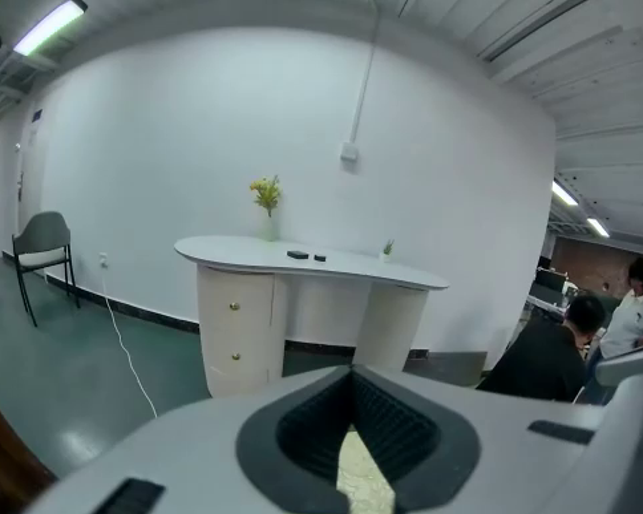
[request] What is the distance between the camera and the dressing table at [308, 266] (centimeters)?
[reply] about 67.9 centimeters
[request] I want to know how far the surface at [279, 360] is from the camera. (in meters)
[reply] about 0.861 meters
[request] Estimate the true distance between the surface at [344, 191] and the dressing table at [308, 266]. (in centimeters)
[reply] about 59.8 centimeters
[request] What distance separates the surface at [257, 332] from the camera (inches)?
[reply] about 27.7 inches
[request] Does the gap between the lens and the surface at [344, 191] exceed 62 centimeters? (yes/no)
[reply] yes
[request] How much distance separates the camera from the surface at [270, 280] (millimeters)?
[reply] about 689 millimeters
